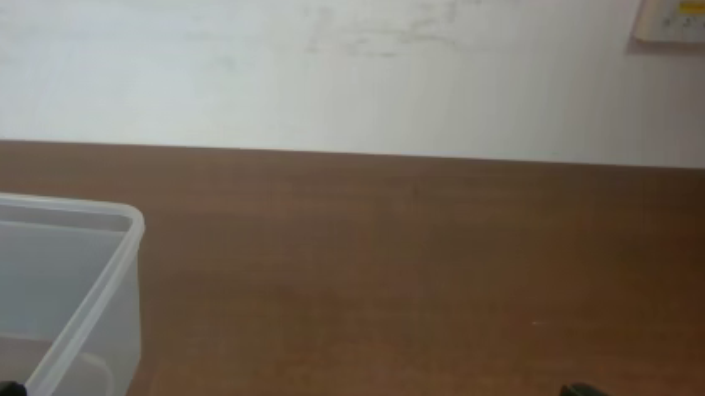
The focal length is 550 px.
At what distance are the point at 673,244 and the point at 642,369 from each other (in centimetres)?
19.7

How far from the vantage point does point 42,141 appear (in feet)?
1.948

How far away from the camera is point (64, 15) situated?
0.538 m

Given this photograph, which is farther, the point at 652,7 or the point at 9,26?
the point at 652,7

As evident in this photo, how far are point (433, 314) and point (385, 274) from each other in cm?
5.4

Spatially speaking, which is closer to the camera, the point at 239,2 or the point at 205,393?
the point at 205,393

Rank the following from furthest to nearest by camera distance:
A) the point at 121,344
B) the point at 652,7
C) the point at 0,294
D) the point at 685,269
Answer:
the point at 652,7 > the point at 685,269 > the point at 0,294 > the point at 121,344

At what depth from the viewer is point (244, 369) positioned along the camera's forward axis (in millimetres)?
325

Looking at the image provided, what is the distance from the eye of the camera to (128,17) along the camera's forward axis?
546 millimetres

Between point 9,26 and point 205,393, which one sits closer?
point 205,393

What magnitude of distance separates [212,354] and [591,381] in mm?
235

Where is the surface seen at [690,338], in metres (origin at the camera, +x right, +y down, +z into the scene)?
(0.231, 0.097, 0.401)

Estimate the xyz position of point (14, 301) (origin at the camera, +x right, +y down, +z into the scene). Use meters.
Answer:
(-0.206, 0.063, 0.308)

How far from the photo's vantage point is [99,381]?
0.249 meters

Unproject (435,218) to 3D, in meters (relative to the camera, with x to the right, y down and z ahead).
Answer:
(0.075, 0.020, 0.519)

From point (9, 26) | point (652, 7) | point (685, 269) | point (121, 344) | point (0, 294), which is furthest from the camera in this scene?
point (652, 7)

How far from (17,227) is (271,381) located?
17.1 centimetres

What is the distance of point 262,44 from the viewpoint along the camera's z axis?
573mm

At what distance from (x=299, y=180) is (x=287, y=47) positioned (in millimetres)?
142

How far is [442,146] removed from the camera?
0.646m

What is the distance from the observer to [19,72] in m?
0.560

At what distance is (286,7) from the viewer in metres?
0.558

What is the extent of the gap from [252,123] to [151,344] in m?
0.330
